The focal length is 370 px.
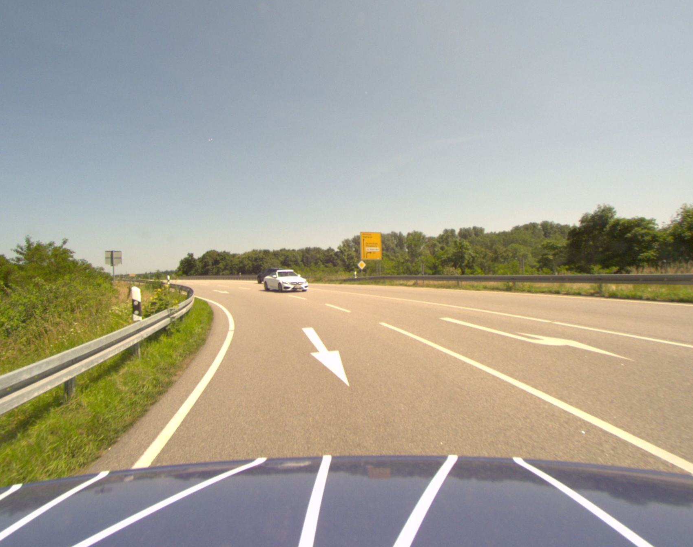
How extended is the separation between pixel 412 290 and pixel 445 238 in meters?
27.1

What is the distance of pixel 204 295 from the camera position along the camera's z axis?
2348cm

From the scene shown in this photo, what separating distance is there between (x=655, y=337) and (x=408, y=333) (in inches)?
182

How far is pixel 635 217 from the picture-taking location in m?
29.5

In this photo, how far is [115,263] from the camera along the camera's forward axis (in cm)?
4483

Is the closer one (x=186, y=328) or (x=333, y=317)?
(x=186, y=328)

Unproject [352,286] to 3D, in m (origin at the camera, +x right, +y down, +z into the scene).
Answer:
(0.37, 0.98, 28.65)

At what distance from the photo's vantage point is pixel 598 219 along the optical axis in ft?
105

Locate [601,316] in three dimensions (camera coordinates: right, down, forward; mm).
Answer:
(6528, 1111, 9942)

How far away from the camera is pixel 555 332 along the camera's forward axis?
8231 millimetres

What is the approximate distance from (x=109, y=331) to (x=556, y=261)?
119 feet

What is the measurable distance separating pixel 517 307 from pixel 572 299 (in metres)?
2.75

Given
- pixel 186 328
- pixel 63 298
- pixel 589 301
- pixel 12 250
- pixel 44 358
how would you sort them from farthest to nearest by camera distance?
pixel 12 250
pixel 589 301
pixel 63 298
pixel 186 328
pixel 44 358

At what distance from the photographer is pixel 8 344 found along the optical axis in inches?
292

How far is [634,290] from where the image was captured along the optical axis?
14006mm

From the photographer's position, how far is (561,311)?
11227 millimetres

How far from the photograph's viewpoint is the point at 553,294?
15.0 meters

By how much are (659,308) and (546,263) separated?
25879 millimetres

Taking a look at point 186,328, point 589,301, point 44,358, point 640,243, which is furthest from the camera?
point 640,243

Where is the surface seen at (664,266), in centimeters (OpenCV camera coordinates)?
(2242, -50, 2757)

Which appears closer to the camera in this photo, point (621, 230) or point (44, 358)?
point (44, 358)

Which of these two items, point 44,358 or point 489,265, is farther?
point 489,265

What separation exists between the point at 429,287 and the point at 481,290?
445 cm
